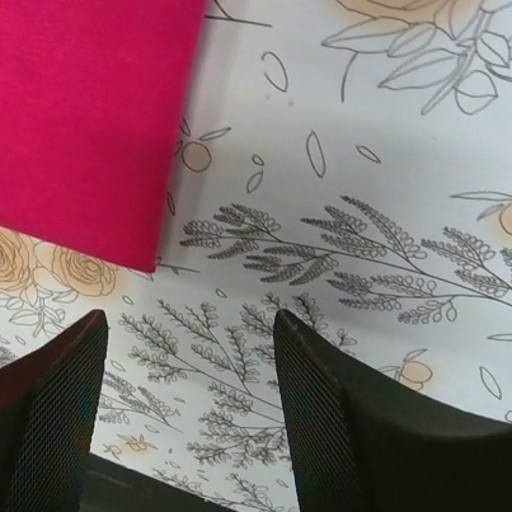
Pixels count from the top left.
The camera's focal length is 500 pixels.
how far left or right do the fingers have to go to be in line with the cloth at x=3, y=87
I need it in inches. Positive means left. 2.1
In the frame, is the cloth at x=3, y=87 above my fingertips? yes
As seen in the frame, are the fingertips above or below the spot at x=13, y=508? above
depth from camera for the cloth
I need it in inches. 5.7
